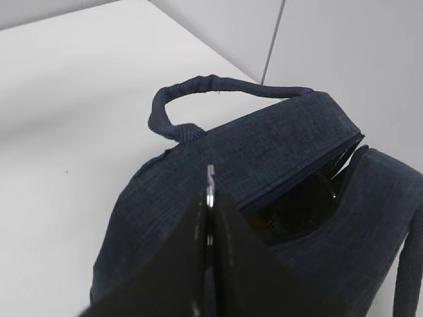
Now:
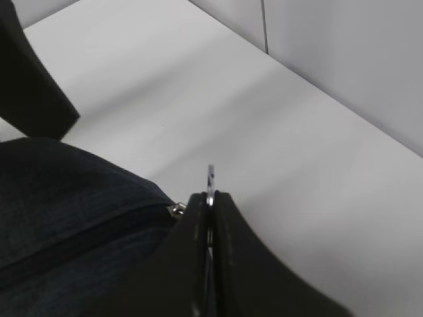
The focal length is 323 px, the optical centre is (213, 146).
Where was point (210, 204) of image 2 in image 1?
on the gripper
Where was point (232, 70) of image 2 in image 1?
[237, 101]
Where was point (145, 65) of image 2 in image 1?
[165, 86]
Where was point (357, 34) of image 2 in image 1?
[333, 91]
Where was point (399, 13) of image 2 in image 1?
[363, 85]
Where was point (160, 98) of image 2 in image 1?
[186, 114]
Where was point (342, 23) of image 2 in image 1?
[325, 83]
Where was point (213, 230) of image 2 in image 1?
on the gripper
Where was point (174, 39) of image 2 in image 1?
[185, 70]
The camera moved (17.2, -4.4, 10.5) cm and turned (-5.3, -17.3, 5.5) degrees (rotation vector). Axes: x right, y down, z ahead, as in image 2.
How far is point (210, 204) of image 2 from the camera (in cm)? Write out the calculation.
Same point in image 1: it moves with the camera, so can't triangulate
Depth ≈ 10.5 cm
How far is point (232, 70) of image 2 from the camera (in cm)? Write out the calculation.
Same point in image 1: (237, 101)
Lens distortion: small
With the camera's turn undone = (237, 101) rotated by (5.3, 17.3, -5.5) degrees = (335, 58)
Shift in x = 335 − 232 = 103 px
Pixels from centre = 335 − 213 = 122 px
Depth = (focal length × move right − pixels from centre × move ahead) ÷ shift = (323 × 17.2 − 122 × 10.5) ÷ 103 = (5555.6 − 1281) ÷ 103 = 4274.6 ÷ 103 = 41.5 cm
